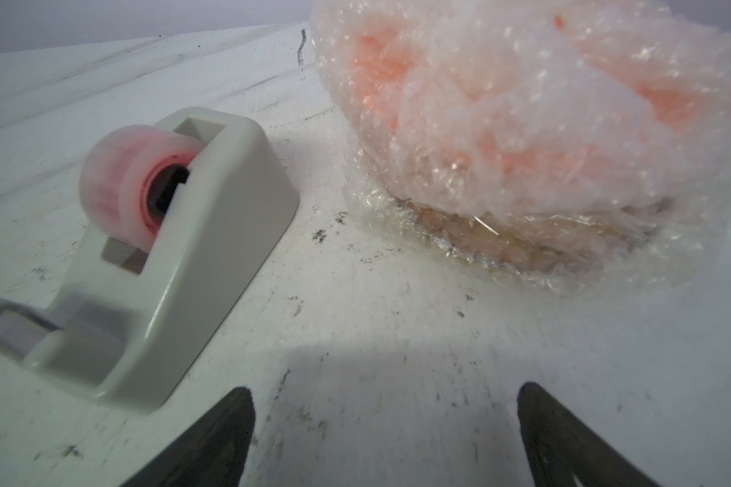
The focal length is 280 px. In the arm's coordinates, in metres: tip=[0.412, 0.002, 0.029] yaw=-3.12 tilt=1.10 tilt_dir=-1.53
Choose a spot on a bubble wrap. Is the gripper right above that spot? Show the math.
Bubble wrap: at (566, 138)
Going straight down, the gripper lands at: (384, 410)
Gap right in the picture ≈ 0.056 m
Gap up in the picture ≈ 0.056 m
Picture right, in the arm's axes = (cos(yaw), sin(yaw)) = (cos(-3.12), sin(-3.12)) = (-1.000, -0.022)
Picture up, in the arm's axes = (-sin(yaw), cos(yaw)) = (0.022, -1.000)
Move = gap right · picture right + gap up · picture up = 0.056 · (-1.000, -0.022) + 0.056 · (0.022, -1.000) = (-0.055, -0.057) m
Target = tip + move = (0.412, 0.002) + (-0.055, -0.057) = (0.357, -0.055) m
Distance to move = √((-0.055)² + (-0.057)²) = 0.079 m
Lined up (within 0.02 m)? 0.079 ≥ 0.02, so no
